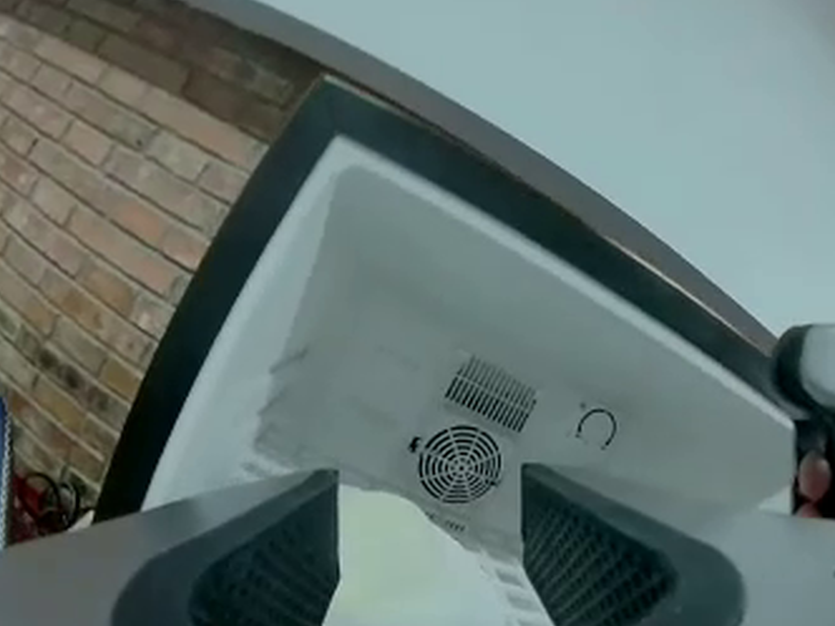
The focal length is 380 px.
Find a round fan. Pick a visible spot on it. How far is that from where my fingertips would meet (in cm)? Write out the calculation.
Where the fingertips would meet: at (465, 465), depth ~ 11.0 cm
Round fan: at (458, 466), depth ~ 34.1 cm
Forward = object depth - fingertip depth = 34.1 - 11.0 = 23.1 cm
Right of the fingertips ~ 1.1 cm
Down from the fingertips ~ 11.3 cm
Straight-line distance = sqrt(forward**2 + right**2 + down**2) = sqrt(23.1**2 + 1.1**2 + 11.3**2) = 25.7 cm
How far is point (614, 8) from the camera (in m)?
0.491
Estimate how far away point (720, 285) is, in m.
0.505
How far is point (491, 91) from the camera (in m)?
0.454
